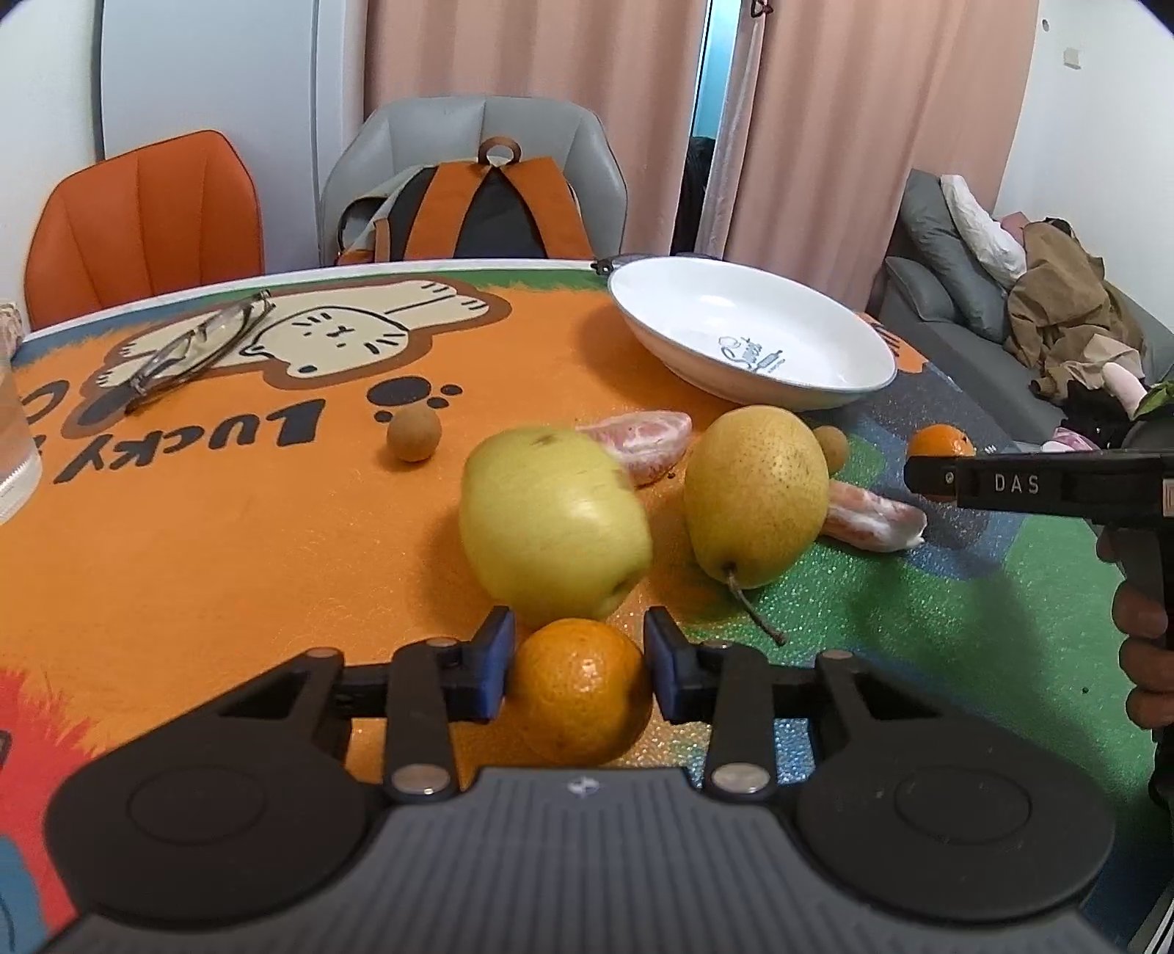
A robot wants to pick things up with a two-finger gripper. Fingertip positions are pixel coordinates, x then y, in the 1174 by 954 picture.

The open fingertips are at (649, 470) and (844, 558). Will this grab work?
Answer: Yes

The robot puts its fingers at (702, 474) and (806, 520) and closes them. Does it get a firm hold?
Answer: No

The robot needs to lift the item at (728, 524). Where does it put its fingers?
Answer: [[657, 471], [840, 550]]

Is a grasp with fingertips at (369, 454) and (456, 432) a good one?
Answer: Yes

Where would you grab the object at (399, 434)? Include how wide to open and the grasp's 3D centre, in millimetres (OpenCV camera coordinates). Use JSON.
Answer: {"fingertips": [[346, 451], [486, 443]], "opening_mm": 68, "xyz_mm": [-79, -20, 250]}

